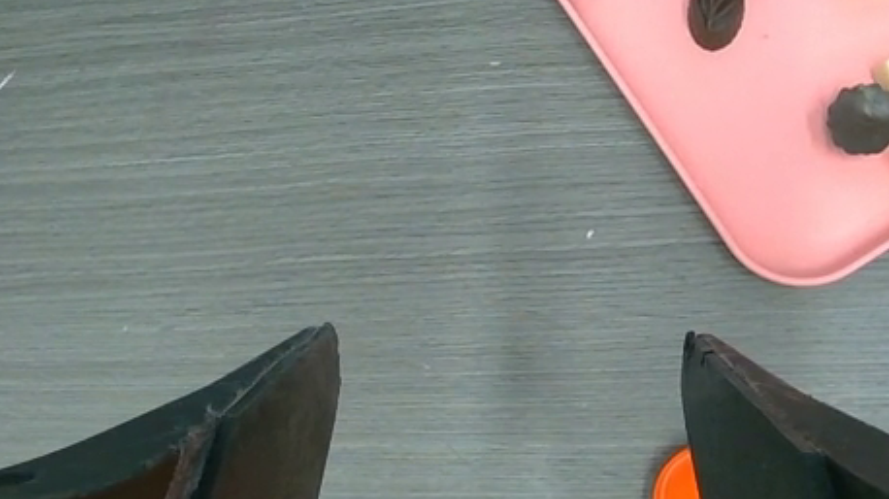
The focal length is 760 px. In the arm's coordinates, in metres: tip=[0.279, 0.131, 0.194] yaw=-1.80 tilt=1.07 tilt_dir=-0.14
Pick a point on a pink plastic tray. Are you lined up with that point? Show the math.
Pink plastic tray: at (769, 171)
Going straight down, the gripper lands at: (577, 384)
Error right in the picture ≈ 0.083 m
Error up in the picture ≈ 0.089 m
Picture right, in the arm's axes = (cos(yaw), sin(yaw)) = (cos(-1.80), sin(-1.80)) = (-0.227, -0.974)
Picture up, in the arm's axes = (-sin(yaw), cos(yaw)) = (0.974, -0.227)
Move = error right × picture right + error up × picture up = 0.083 × (-0.227, -0.974) + 0.089 × (0.974, -0.227) = (0.068, -0.101) m
Goal = tip + move = (0.279, 0.131) + (0.068, -0.101) = (0.347, 0.030) m
Distance to move = √(0.068² + (-0.101)²) = 0.122 m
Lined up (within 0.02 m)? 0.122 ≥ 0.02, so no
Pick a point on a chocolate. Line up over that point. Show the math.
Chocolate: at (715, 2)
Going straight down, the gripper lands at: (577, 384)
Error right in the picture ≈ 0.062 m
Error up in the picture ≈ 0.159 m
Picture right, in the arm's axes = (cos(yaw), sin(yaw)) = (cos(-1.80), sin(-1.80)) = (-0.227, -0.974)
Picture up, in the arm's axes = (-sin(yaw), cos(yaw)) = (0.974, -0.227)
Move = error right × picture right + error up × picture up = 0.062 × (-0.227, -0.974) + 0.159 × (0.974, -0.227) = (0.141, -0.096) m
Goal = tip + move = (0.279, 0.131) + (0.141, -0.096) = (0.420, 0.035) m
Distance to move = √(0.141² + (-0.096)²) = 0.171 m
Lined up to begin with (within 0.02 m)? 0.171 ≥ 0.02, so no
